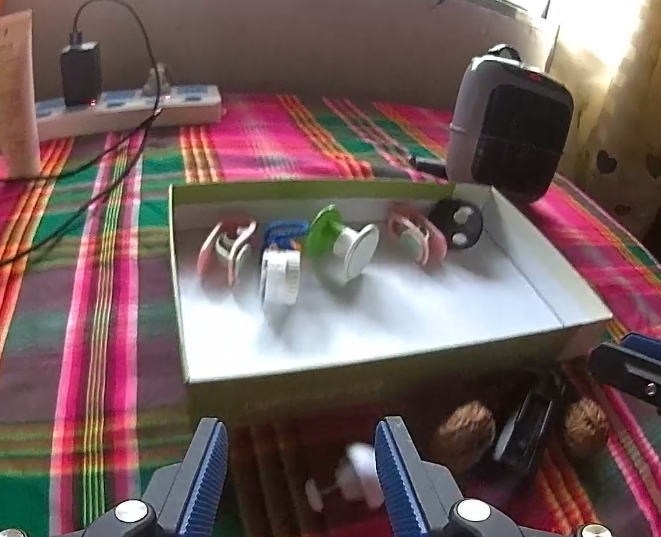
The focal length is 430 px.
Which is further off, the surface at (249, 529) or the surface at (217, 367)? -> The surface at (217, 367)
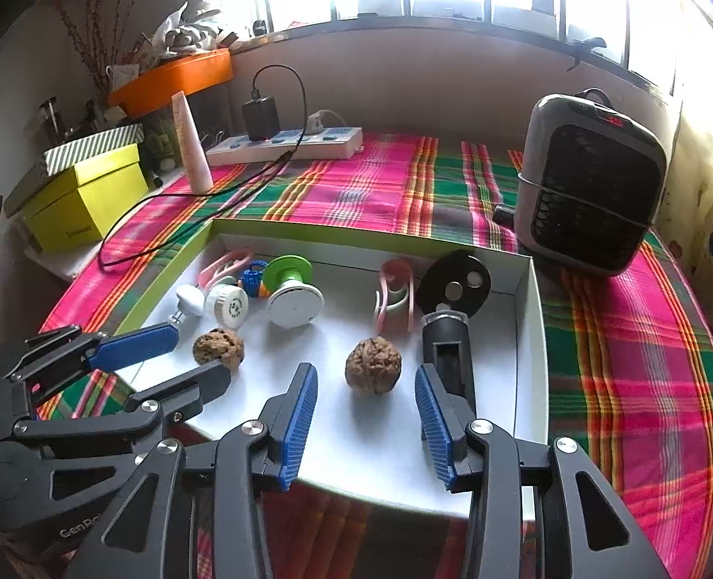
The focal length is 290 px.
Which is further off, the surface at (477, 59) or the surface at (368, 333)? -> The surface at (477, 59)
